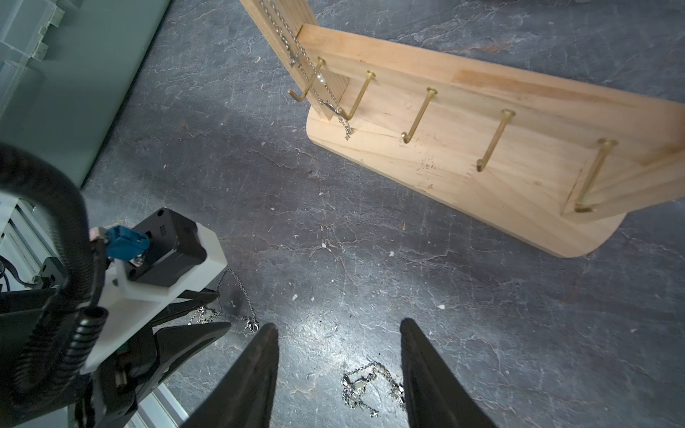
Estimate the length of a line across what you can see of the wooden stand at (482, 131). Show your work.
Real size ≈ 10.3 cm
Opposite edges: (465, 213), (497, 64)
Size in the image = √((497 − 465)² + (213 − 64)²) = 152 px
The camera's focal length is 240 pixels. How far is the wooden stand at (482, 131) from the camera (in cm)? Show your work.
Distance = focal length × real size / size in the image = 240 × 10.3 / 152 = 16.3 cm
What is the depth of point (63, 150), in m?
0.36
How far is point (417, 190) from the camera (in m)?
0.21
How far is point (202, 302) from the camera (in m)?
0.24
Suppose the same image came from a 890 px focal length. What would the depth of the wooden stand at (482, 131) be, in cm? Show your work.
Distance = focal length × real size / size in the image = 890 × 10.3 / 152 = 60.3 cm
